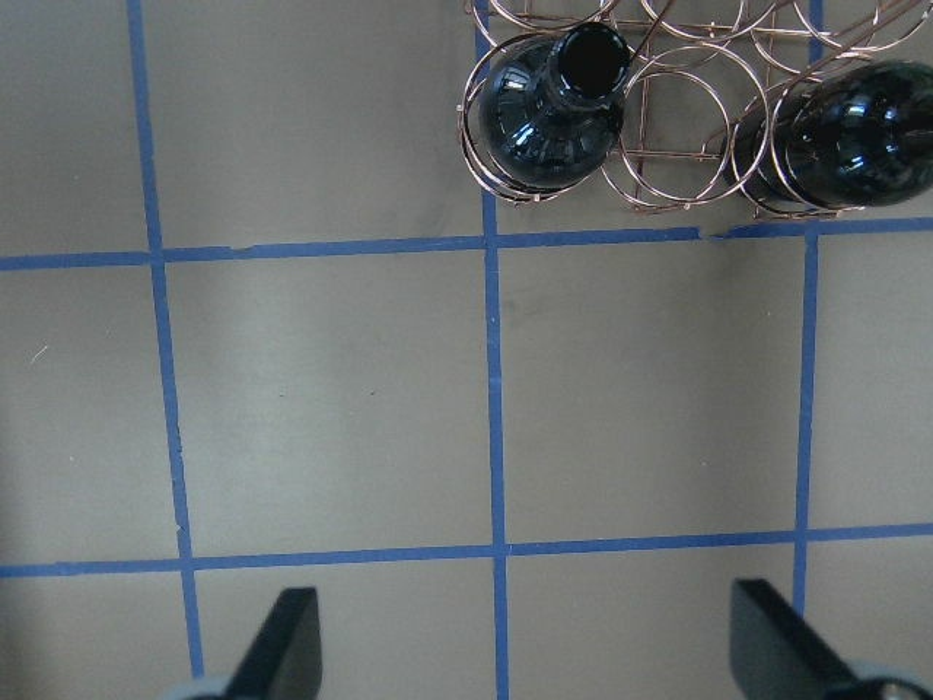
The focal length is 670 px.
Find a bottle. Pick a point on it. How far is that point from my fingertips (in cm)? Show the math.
Where the fingertips would meet: pixel (520, 598), depth ≈ 16.0 cm
Bottle: pixel (551, 94), depth ≈ 26.0 cm
Forward = object depth − fingertip depth = 26.0 − 16.0 = 10.0 cm
Right of the fingertips ≈ 1.9 cm
Down from the fingertips ≈ -15.7 cm
Distance = √(forward² + right² + down²) = √(10.0² + 1.9² + (-15.7)²) = 18.7 cm
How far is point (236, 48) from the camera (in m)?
0.470
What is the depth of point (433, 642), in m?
0.538
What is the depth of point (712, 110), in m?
0.480
